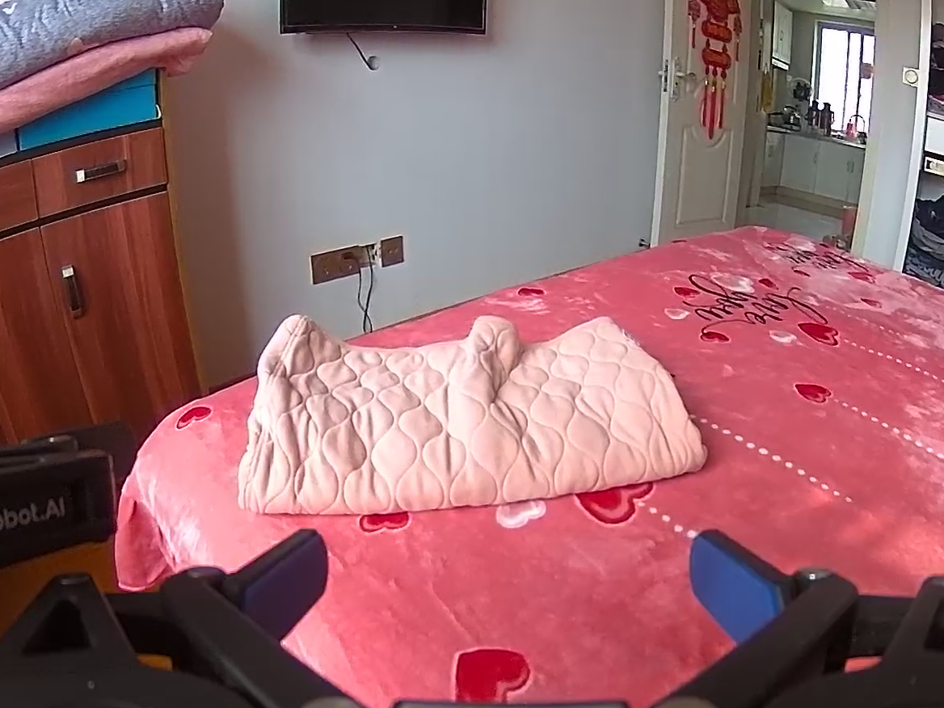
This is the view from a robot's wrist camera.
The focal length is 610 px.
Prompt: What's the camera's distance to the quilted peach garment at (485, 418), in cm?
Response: ~54.3 cm

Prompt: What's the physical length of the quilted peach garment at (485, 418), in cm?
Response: ~40.3 cm

